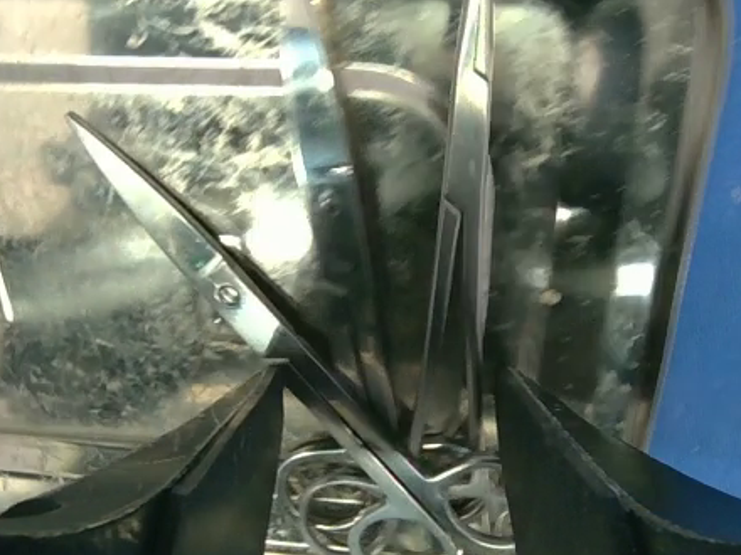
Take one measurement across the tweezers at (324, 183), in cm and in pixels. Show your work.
Physical span ≈ 1.3 cm
Edges: (299, 188), (360, 176)
Span in pixels = √((360 − 299)² + (188 − 176)²) = 62 px
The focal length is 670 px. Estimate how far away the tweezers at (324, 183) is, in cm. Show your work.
Depth = focal length × physical span ÷ span in pixels = 670 × 1.3 ÷ 62 = 14.0 cm
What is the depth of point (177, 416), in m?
0.17
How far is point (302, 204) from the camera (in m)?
0.14
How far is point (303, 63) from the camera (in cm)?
12.5
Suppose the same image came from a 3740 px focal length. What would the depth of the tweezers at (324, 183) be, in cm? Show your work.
Depth = focal length × physical span ÷ span in pixels = 3740 × 1.3 ÷ 62 = 78.4 cm
